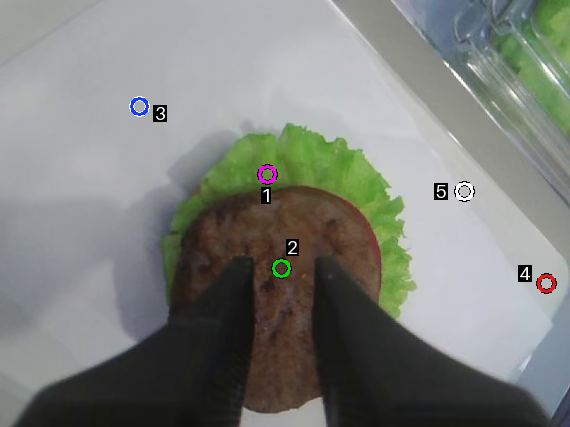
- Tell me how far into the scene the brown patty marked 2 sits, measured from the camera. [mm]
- Around 163 millimetres
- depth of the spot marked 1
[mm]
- Around 187 millimetres
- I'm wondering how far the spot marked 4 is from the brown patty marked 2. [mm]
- Around 201 millimetres
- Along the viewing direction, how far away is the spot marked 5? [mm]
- Around 253 millimetres
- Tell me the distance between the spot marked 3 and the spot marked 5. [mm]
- Around 182 millimetres
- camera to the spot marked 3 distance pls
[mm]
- Around 188 millimetres
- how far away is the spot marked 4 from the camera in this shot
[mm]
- Around 275 millimetres
